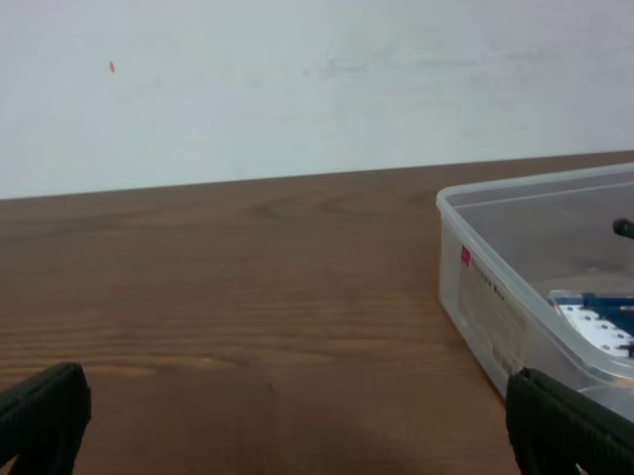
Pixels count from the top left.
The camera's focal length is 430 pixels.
Query: Quick one: how much further out is point (29, 61) than point (147, 359)?
Result: 17.9 cm
Query: How far is the white wall seen at (270, 79) from me, looking through this camera?
Result: 53.0 cm
Query: camera to point (0, 114) distance pls
Result: 53.2 cm
